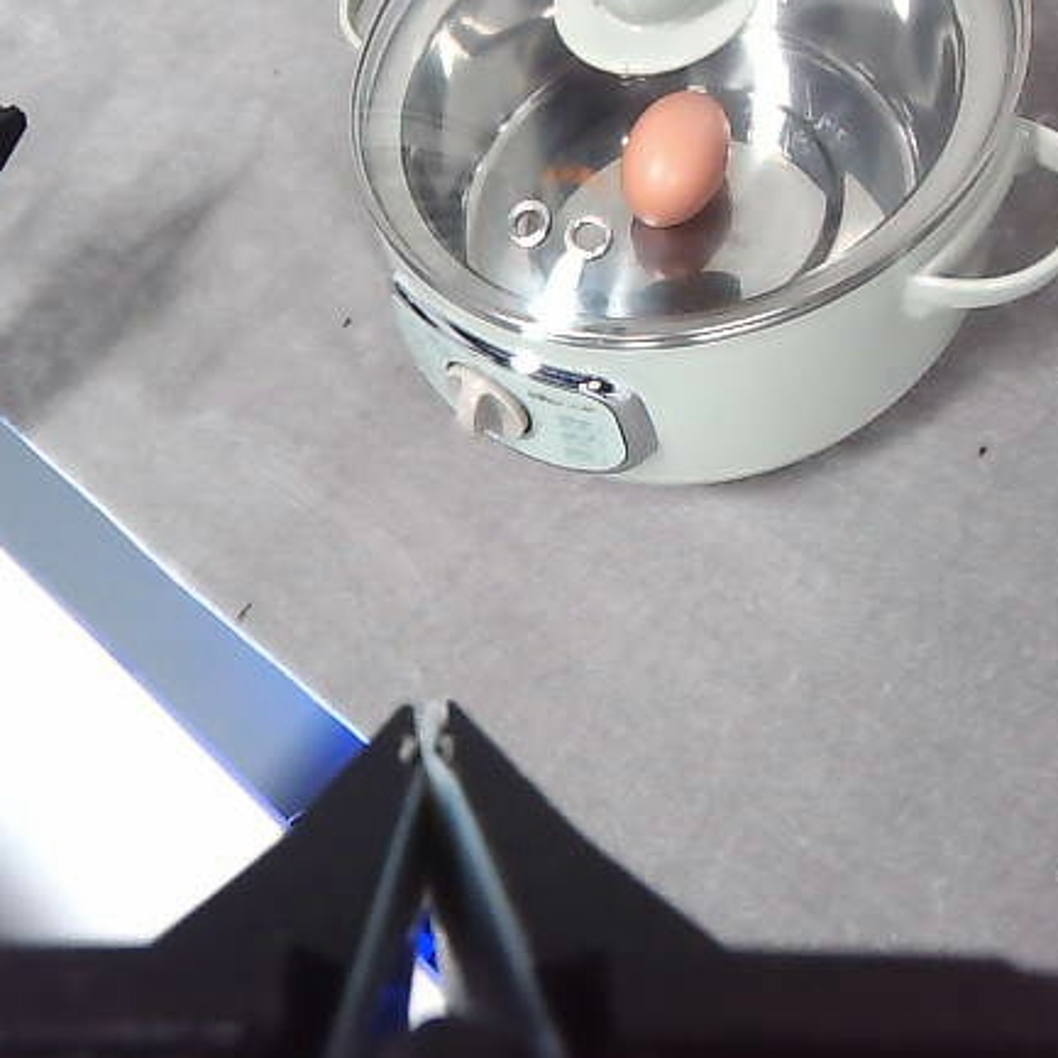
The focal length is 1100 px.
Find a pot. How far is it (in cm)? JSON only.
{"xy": [712, 350], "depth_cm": 36.4}
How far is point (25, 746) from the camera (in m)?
0.520
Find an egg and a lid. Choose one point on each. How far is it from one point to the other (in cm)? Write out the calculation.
Egg: pixel (680, 142), depth ≈ 44.4 cm
Lid: pixel (868, 81), depth ≈ 44.8 cm
Difference across the image ≈ 8.1 cm
Depth difference = 44.8 − 44.4 = 0.4 cm
Distance = √(difference across the image² + depth difference²) = √(8.1² + 0.4²) = 8.1 cm
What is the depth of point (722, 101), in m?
0.500
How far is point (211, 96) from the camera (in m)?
0.652
